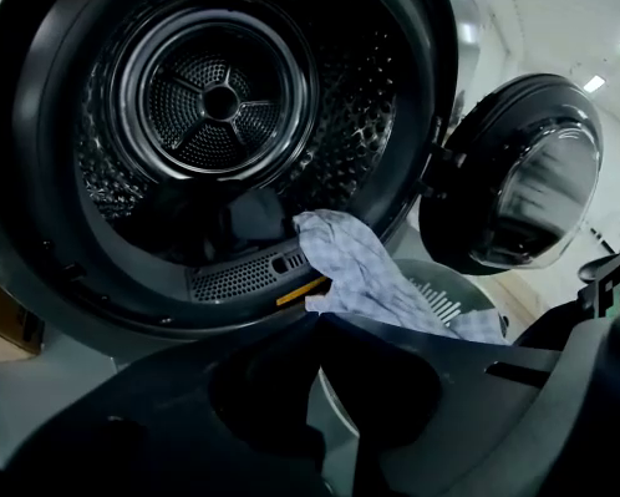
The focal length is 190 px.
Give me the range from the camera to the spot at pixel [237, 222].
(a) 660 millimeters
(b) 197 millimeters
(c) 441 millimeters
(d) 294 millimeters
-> (d) 294 millimeters
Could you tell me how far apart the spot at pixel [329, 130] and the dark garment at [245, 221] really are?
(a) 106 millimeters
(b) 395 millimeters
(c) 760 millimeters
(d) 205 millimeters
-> (b) 395 millimeters
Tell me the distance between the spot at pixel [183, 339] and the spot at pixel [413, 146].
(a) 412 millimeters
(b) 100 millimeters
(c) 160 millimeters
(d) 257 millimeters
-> (a) 412 millimeters
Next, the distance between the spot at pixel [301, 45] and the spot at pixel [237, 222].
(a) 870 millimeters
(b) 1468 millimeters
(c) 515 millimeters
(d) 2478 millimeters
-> (c) 515 millimeters
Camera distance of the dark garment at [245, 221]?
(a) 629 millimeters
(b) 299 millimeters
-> (b) 299 millimeters
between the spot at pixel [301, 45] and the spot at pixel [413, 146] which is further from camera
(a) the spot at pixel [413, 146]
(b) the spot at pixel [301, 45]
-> (b) the spot at pixel [301, 45]
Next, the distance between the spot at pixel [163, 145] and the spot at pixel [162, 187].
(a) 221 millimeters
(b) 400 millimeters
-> (a) 221 millimeters
